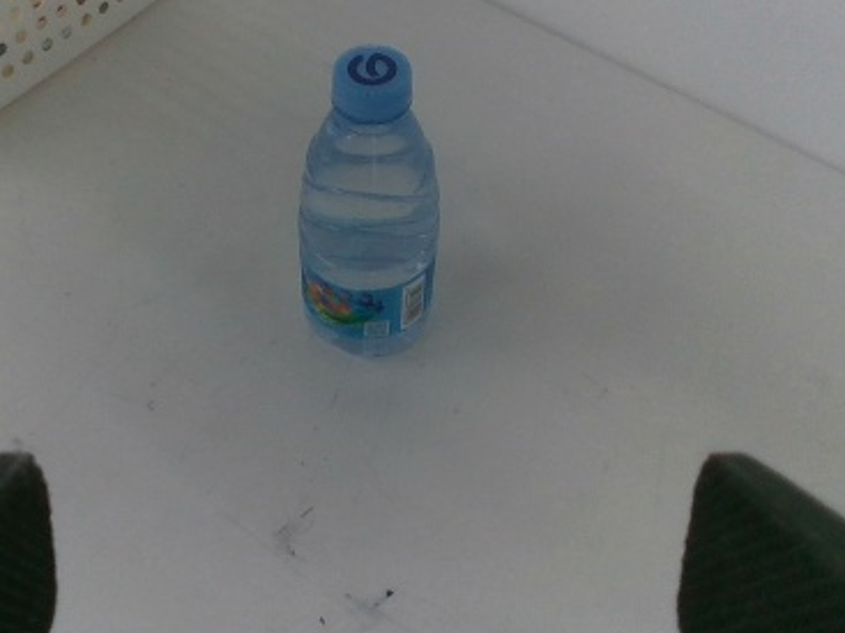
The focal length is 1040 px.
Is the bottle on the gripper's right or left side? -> Right.
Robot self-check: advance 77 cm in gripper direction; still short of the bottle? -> No.
